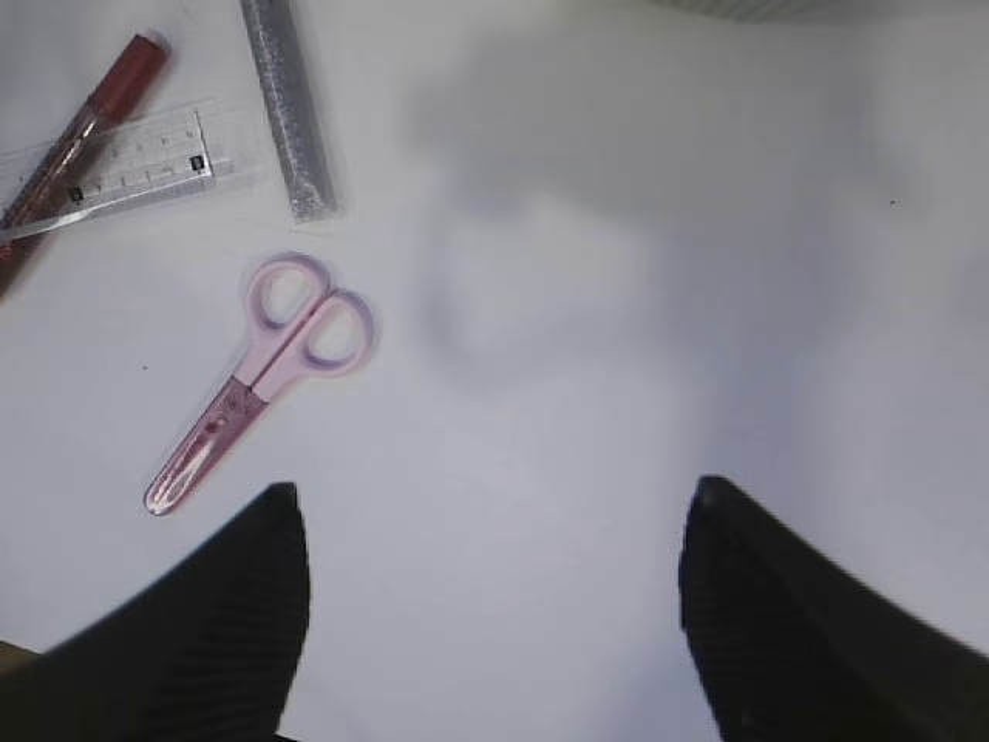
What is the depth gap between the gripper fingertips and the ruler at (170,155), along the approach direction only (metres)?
0.19
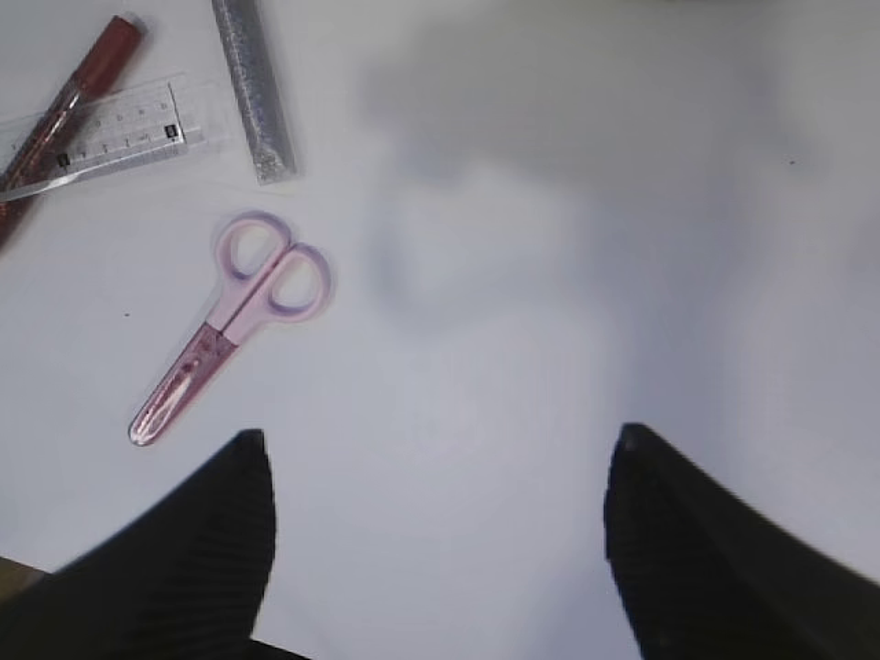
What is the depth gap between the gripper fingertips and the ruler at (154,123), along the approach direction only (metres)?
0.19
